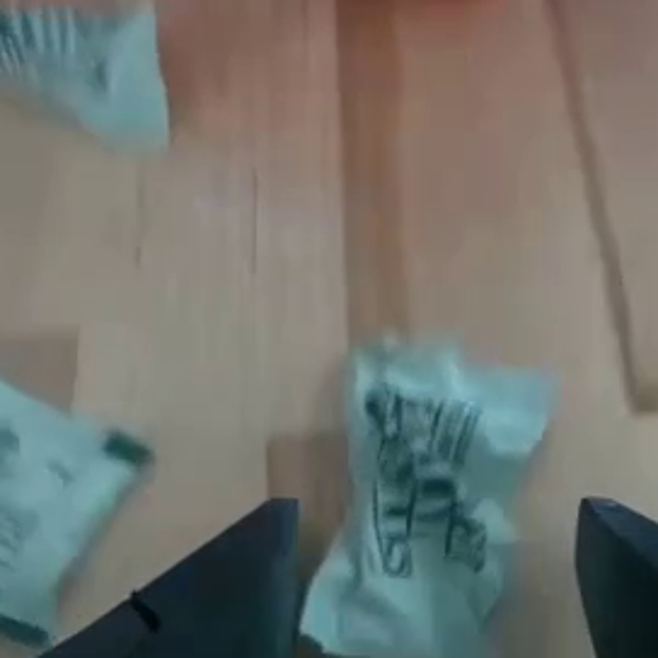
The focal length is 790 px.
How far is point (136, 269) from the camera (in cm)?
13.4
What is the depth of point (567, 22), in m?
0.159
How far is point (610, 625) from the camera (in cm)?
9.7
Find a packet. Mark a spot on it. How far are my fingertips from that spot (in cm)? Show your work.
Where the fingertips would meet: pixel (460, 542), depth: about 10.9 cm
Packet: pixel (448, 419), depth: about 11.6 cm
Forward = object depth - fingertip depth = 11.6 - 10.9 = 0.7 cm
Right of the fingertips: about -0.1 cm
Down from the fingertips: about -1.7 cm
Distance = sqrt(forward^2 + right^2 + down^2) = sqrt(0.7^2 + (-0.1)^2 + (-1.7)^2) = 1.8 cm
